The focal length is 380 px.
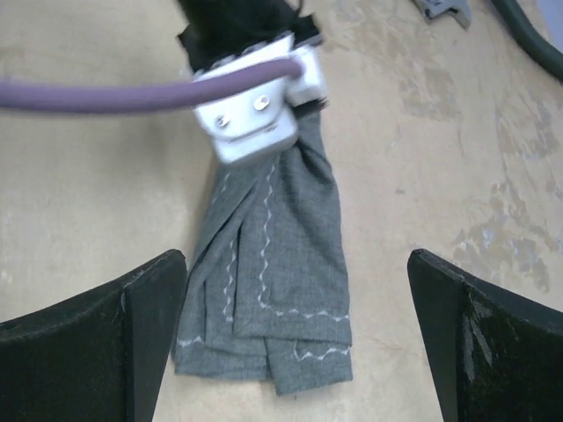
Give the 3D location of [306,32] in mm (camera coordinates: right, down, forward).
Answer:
(15, -104, 224)

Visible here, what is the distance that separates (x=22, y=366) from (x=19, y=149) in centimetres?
29.1

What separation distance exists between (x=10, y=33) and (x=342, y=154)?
0.993 feet

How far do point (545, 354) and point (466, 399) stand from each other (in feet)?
0.133

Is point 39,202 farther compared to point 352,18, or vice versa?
point 352,18

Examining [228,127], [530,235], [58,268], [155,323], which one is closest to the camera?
[155,323]

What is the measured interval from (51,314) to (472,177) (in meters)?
0.421

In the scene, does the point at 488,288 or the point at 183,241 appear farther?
the point at 183,241

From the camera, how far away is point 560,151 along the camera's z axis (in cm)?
46.3

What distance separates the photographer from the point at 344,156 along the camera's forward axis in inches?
14.73

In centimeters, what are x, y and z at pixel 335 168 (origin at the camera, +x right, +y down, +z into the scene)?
(5.2, -4.1, 36.7)

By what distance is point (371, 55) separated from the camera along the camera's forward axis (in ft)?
1.403

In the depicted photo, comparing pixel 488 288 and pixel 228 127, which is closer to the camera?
pixel 488 288

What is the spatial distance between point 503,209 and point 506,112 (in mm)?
134

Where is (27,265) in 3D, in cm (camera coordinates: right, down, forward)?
(-17.8, 3.8, 27.5)

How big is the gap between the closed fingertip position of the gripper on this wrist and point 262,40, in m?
0.141

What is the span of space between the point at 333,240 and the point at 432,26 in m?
0.333

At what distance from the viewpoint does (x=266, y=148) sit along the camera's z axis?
184 mm

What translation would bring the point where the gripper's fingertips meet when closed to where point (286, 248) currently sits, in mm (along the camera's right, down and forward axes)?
(-2, 12, 152)

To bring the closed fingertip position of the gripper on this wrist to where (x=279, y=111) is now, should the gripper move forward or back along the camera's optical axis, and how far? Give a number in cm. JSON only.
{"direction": "forward", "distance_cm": 3.0}

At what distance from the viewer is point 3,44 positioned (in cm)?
32.3

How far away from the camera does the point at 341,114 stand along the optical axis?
0.389 meters

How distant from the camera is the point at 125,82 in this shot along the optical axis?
340 millimetres

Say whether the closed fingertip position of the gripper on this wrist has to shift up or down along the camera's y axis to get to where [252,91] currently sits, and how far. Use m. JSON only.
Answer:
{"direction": "up", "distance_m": 0.073}

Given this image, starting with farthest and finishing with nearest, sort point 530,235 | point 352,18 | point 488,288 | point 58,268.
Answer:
point 352,18
point 530,235
point 58,268
point 488,288

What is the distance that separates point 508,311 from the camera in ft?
0.266

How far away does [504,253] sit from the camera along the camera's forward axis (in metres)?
0.388
